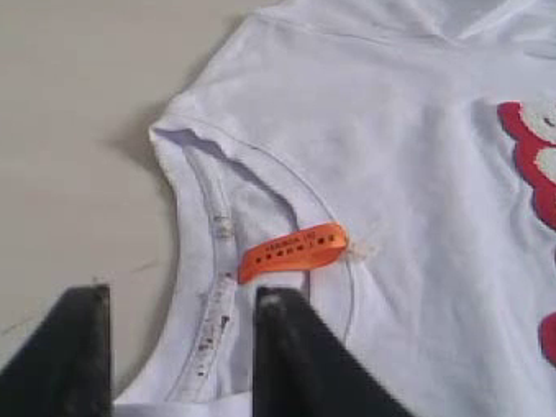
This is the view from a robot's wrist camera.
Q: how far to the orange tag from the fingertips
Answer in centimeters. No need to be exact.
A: approximately 24 centimeters
